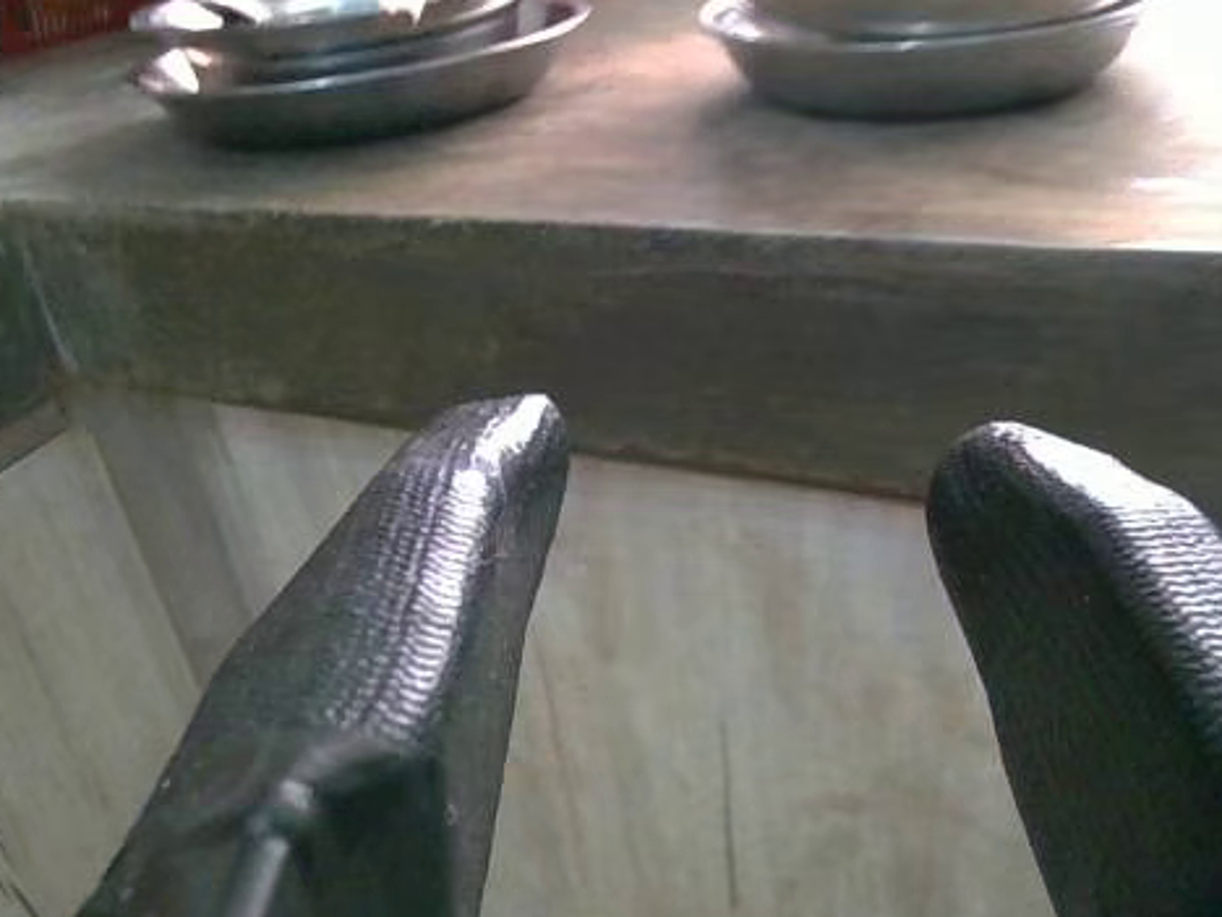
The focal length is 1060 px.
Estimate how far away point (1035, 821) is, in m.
0.080
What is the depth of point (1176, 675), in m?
0.063
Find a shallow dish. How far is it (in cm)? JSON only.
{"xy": [941, 77], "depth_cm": 33.2}
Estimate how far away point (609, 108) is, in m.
0.413
